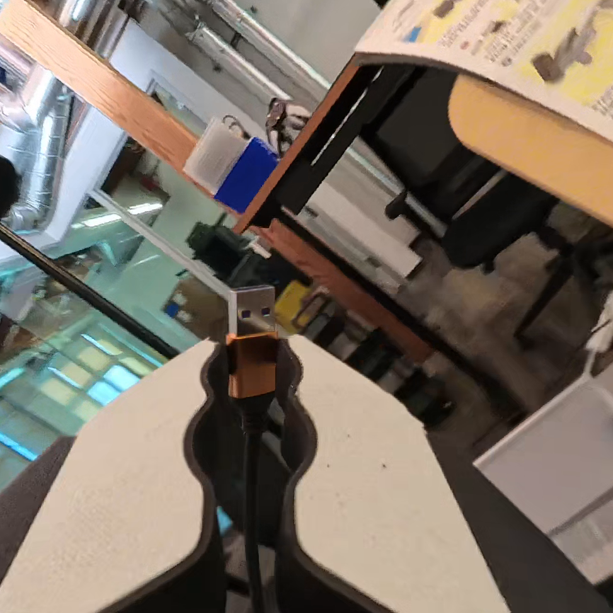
Query: what depth is the spot at pixel (213,147) at
Result: 1.56 meters
Query: please estimate depth for the spot at pixel (487,542)
Result: 0.07 meters
Query: Given 1 meter, is the spot at pixel (429,334) nearer the camera than that?
Result: no
Query: From where this photo was taken, how far away is the spot at pixel (382,176)?
Result: 4.35 meters
Query: How distant is the spot at pixel (382,176) from the spot at pixel (246,35)?
Result: 1.45 meters
Query: the depth at the spot at pixel (276,72)?
Result: 4.31 meters
Query: How far does the camera sit from the spot at pixel (246,35)?
Result: 4.13 meters
